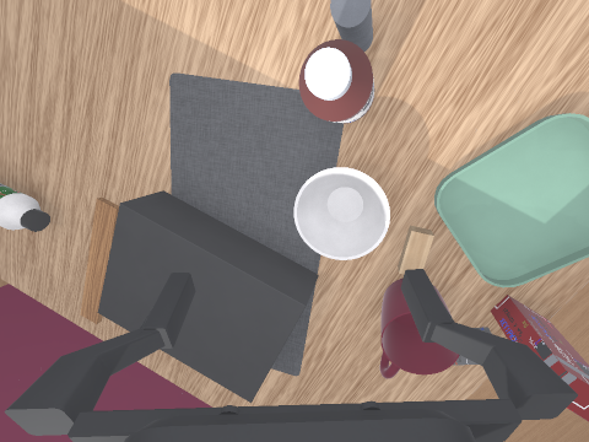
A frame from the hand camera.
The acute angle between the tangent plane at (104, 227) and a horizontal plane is 0°.
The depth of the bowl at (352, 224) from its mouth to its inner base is 2 inches.
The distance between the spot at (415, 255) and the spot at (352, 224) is 3 inches.
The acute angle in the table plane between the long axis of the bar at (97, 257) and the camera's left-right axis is 67°.
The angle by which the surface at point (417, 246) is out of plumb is 90°.
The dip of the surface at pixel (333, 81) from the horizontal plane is 0°.
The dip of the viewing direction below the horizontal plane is 66°.
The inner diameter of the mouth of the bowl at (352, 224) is 3 inches.
